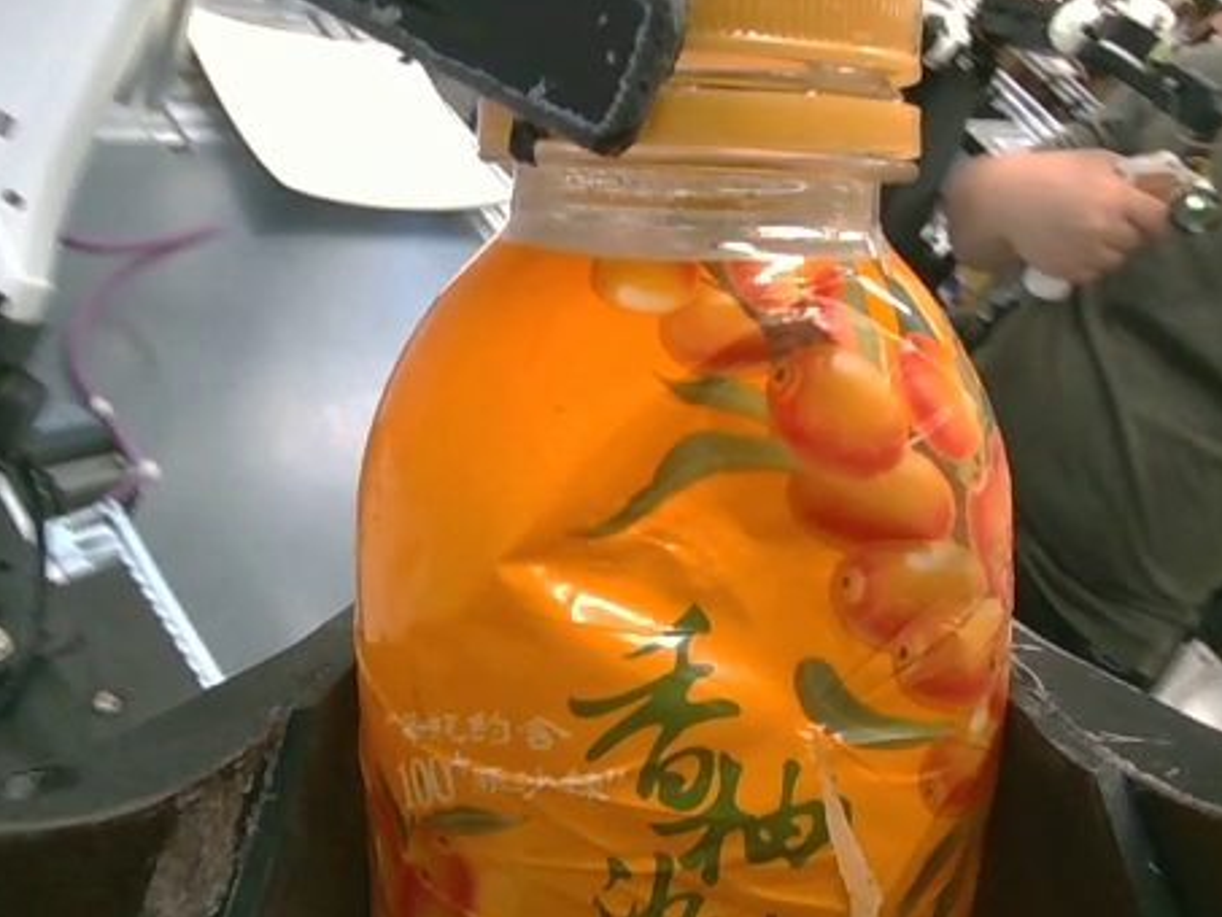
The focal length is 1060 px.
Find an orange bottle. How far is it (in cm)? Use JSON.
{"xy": [675, 610], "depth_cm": 8.6}
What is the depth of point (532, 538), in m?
0.086
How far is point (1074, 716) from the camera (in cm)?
9.5
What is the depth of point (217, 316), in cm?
66.4
